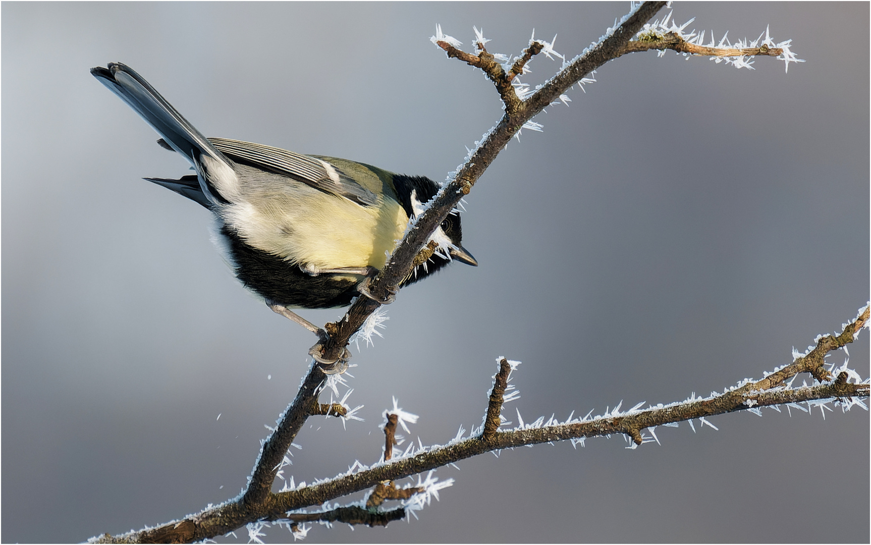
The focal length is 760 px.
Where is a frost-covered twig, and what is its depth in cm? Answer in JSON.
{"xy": [521, 436], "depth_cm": 21.4}
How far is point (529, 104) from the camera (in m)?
0.180
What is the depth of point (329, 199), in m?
0.289
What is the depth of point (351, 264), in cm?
27.6
